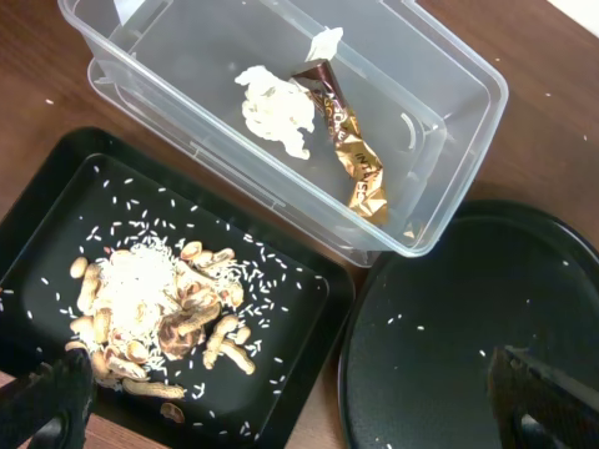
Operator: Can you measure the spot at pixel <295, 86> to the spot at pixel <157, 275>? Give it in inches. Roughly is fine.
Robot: The distance separating the spot at pixel <295, 86> and the spot at pixel <157, 275> is roughly 8 inches.
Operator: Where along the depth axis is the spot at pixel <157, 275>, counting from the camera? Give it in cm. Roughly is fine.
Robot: The spot at pixel <157, 275> lies at roughly 34 centimetres from the camera.
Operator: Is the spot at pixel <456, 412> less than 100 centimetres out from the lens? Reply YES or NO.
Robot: YES
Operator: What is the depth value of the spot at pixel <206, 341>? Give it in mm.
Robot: The camera is separated from the spot at pixel <206, 341> by 348 millimetres.
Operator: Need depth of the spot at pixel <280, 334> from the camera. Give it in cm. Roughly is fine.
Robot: Measured from the camera, the spot at pixel <280, 334> is 37 centimetres away.
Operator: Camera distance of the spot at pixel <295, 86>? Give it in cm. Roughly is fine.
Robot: From the lens, the spot at pixel <295, 86> is about 35 centimetres away.
